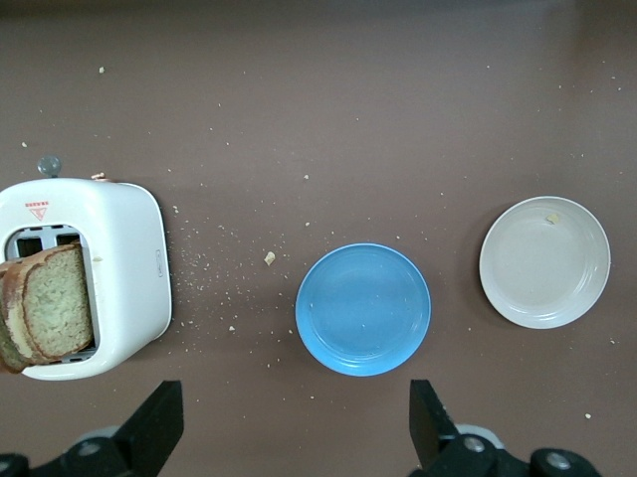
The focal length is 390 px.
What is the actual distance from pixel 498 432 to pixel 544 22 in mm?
627

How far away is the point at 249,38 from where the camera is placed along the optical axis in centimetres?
54.9

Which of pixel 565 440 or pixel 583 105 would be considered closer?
pixel 583 105

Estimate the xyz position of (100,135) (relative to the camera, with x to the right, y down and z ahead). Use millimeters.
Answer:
(-321, -155, 553)

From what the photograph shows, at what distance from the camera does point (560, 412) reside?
604 mm

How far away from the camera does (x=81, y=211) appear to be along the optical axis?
0.405 meters

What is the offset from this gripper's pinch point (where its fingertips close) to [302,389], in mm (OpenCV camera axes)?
(-20, 163, 426)

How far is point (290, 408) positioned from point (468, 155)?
1.542ft

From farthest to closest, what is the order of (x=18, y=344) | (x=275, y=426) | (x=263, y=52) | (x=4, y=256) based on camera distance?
(x=275, y=426), (x=263, y=52), (x=4, y=256), (x=18, y=344)

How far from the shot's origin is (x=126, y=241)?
443 millimetres

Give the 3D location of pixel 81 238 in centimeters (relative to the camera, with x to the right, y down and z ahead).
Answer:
(-25.6, -0.5, 40.7)

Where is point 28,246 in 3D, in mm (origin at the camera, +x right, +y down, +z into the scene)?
(-319, 4, 415)

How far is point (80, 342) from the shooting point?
1.330ft

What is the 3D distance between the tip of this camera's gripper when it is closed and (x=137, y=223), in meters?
0.392

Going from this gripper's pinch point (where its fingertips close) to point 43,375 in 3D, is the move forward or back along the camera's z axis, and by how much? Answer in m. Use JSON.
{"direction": "forward", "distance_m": 0.254}

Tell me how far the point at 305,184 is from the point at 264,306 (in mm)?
192

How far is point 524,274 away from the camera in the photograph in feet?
1.856

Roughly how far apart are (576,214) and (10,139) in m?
0.832

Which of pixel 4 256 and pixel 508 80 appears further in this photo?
pixel 508 80

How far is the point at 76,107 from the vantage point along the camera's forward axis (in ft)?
1.802

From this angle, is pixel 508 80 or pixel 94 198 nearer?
pixel 94 198

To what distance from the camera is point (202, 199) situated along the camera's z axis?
22.23 inches

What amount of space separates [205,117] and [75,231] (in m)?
0.243

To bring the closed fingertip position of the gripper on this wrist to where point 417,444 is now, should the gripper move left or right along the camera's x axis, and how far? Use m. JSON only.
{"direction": "right", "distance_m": 0.044}

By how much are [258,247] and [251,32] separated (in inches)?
12.22

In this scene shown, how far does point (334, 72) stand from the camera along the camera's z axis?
556mm

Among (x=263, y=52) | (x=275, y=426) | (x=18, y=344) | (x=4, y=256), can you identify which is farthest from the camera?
(x=275, y=426)
